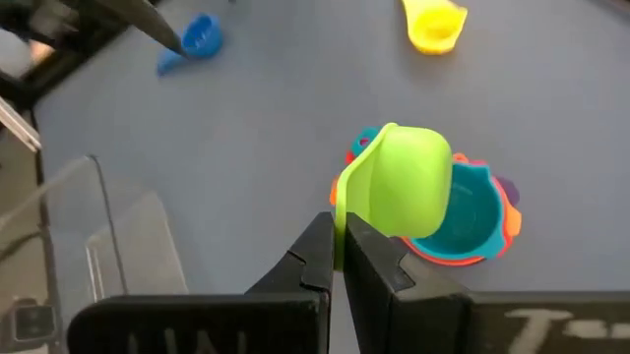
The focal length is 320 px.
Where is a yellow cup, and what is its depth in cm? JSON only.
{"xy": [436, 18], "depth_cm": 33.8}
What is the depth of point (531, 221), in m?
0.269
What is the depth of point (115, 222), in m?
0.439
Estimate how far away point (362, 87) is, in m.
0.367
